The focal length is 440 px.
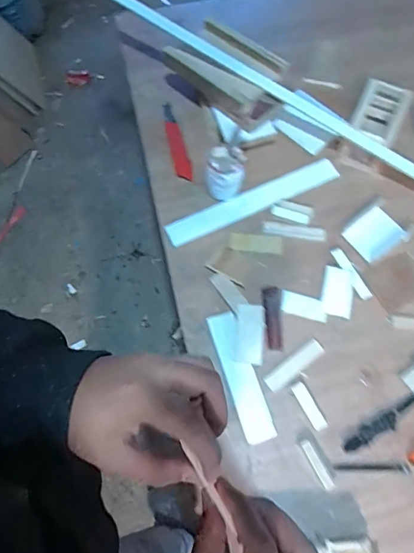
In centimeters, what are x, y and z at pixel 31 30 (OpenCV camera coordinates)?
(-84.5, -118.1, 193.5)

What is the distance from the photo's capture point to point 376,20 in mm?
983

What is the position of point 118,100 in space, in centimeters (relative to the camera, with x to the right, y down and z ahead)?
(-39.3, -78.4, 184.6)

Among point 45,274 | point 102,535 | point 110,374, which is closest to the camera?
point 110,374

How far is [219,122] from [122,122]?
3.677 ft

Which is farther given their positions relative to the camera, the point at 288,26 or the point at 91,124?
the point at 91,124

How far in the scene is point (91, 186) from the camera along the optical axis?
1680 millimetres

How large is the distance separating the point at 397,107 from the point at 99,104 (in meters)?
1.39

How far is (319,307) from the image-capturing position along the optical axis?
0.72 m

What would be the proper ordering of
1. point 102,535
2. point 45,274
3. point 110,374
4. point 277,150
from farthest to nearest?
point 45,274 → point 277,150 → point 102,535 → point 110,374

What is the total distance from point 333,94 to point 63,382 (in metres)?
0.85

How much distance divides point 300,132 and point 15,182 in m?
1.27

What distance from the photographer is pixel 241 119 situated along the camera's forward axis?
2.583 feet

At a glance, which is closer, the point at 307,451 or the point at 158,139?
the point at 307,451

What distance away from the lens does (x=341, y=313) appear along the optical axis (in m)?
0.72

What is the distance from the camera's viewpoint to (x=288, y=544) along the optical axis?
0.967ft

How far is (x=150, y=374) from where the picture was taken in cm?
31.5

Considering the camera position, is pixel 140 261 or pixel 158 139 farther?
pixel 140 261

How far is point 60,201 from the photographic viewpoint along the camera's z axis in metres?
1.66

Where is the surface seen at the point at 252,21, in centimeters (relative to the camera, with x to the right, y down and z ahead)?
(12.1, -67.2, 108.5)

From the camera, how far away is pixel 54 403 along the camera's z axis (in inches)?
12.29

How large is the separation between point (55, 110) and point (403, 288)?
5.229ft

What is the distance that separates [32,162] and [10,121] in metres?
0.18
